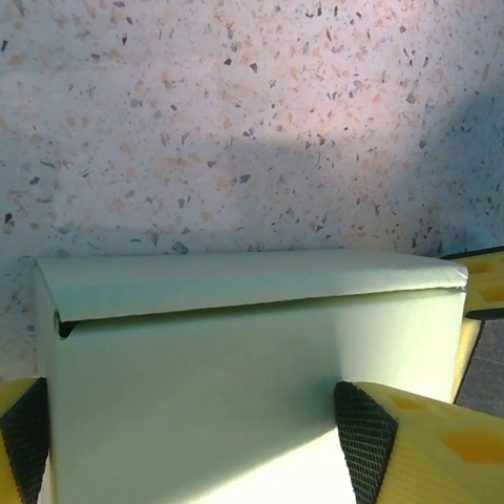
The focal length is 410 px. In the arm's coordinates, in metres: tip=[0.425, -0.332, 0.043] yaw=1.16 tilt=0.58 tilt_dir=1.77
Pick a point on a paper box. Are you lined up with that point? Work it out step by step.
Paper box: pixel (246, 357)
Where the gripper would land: (198, 401)
Gap right in the picture ≈ 0.005 m
Gap up in the picture ≈ 0.013 m
Picture right, in the arm's axes = (cos(yaw), sin(yaw)) = (cos(1.16), sin(1.16)) = (0.399, 0.917)
Picture up, in the arm's axes = (-sin(yaw), cos(yaw)) = (-0.917, 0.399)
Move = gap right × picture right + gap up × picture up = 0.005 × (0.399, 0.917) + 0.013 × (-0.917, 0.399) = (-0.010, 0.010) m
Target = tip + move = (0.425, -0.332) + (-0.010, 0.010) = (0.415, -0.322) m
Distance to move = √((-0.010)² + 0.010²) = 0.014 m
Lined up (within 0.02 m)? 0.014 < 0.02, so yes
